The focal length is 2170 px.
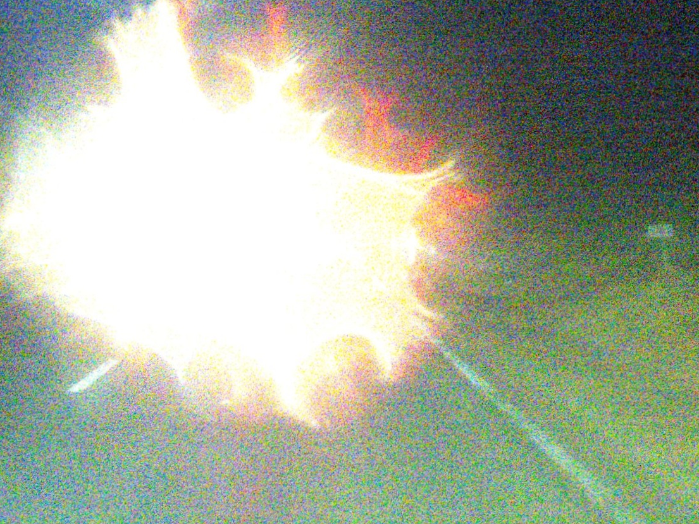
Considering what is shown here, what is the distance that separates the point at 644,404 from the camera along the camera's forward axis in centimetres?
1671

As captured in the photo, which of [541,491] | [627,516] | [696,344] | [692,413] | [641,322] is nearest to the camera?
[627,516]

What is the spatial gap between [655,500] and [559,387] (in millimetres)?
6057

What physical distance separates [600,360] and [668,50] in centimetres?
2260

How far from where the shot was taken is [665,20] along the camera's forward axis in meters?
39.1

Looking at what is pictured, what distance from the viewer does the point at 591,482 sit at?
503 inches

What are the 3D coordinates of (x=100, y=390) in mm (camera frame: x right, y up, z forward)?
(-2201, -1135, 19193)

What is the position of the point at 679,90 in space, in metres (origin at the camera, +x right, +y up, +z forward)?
(5.80, 2.99, 38.17)

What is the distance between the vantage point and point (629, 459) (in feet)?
43.4

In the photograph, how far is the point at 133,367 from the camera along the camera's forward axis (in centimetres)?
2180

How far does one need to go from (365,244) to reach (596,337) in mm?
11215

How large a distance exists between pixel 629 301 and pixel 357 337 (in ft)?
29.6

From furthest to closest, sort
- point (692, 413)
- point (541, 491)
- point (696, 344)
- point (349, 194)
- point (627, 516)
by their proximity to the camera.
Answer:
1. point (349, 194)
2. point (696, 344)
3. point (692, 413)
4. point (541, 491)
5. point (627, 516)

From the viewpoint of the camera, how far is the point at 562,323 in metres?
26.3

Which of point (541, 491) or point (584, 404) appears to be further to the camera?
point (584, 404)

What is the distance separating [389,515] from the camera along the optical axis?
11.4m

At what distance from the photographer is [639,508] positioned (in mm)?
11422

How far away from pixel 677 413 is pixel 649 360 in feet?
13.2

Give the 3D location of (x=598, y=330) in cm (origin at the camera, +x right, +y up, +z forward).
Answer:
(279, -76, 2434)

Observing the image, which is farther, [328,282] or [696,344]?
[328,282]

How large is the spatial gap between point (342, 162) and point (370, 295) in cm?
215

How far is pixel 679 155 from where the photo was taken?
125 ft

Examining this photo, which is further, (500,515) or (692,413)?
(692,413)
